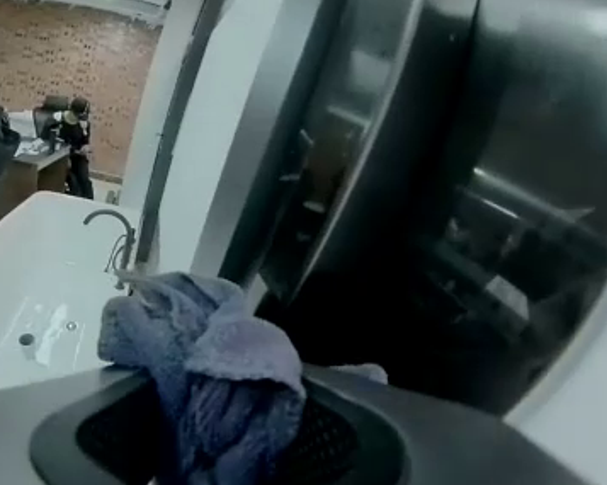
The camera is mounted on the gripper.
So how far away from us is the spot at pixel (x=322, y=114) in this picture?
110 mm
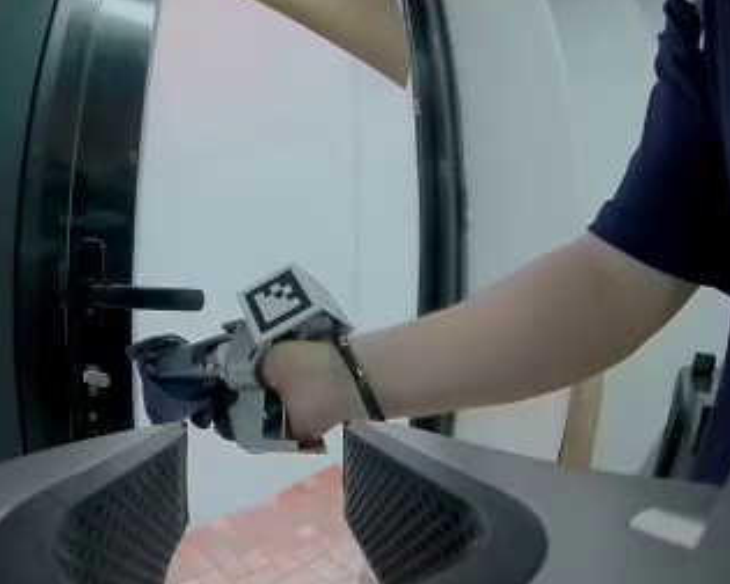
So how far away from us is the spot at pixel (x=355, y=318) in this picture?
679 mm
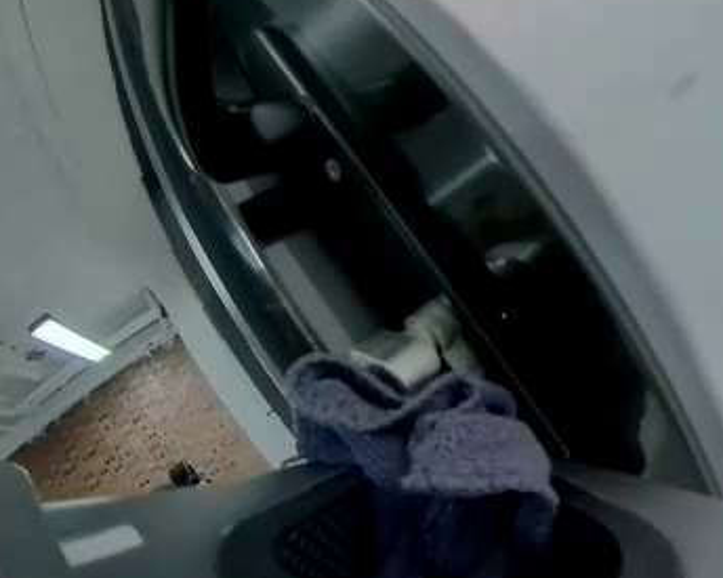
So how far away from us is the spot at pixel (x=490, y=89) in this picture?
79 mm
